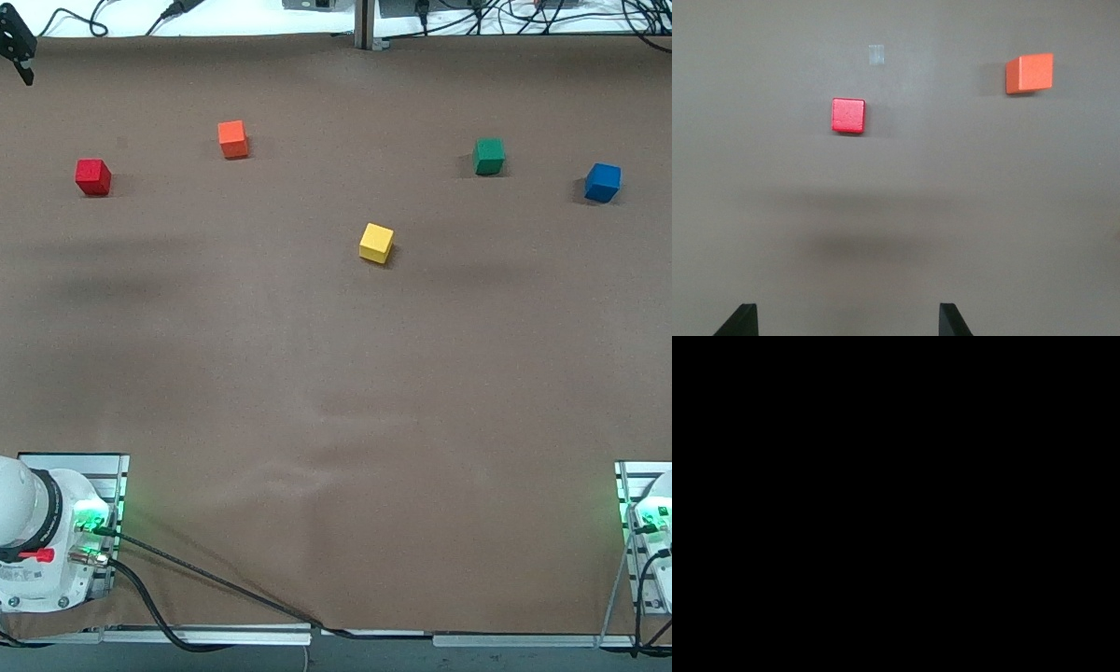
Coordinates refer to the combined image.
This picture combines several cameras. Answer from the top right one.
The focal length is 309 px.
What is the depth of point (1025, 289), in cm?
57.7
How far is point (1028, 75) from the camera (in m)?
0.456
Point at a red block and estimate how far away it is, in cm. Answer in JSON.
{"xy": [848, 115], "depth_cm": 47.1}
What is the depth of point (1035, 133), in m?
0.518
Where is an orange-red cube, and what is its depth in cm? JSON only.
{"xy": [1029, 73], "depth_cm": 45.6}
